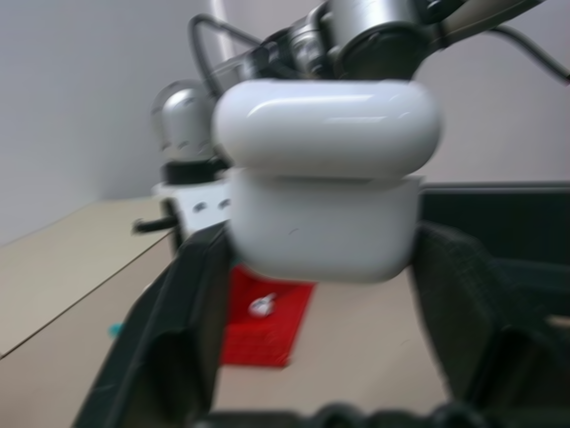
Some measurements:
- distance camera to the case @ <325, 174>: 8.0 centimeters
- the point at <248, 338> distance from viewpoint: 24.0 centimeters
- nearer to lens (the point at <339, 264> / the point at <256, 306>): The point at <339, 264>
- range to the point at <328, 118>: 7.2 centimeters
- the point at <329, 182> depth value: 8.5 centimeters
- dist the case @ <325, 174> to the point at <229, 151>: 2.2 centimeters
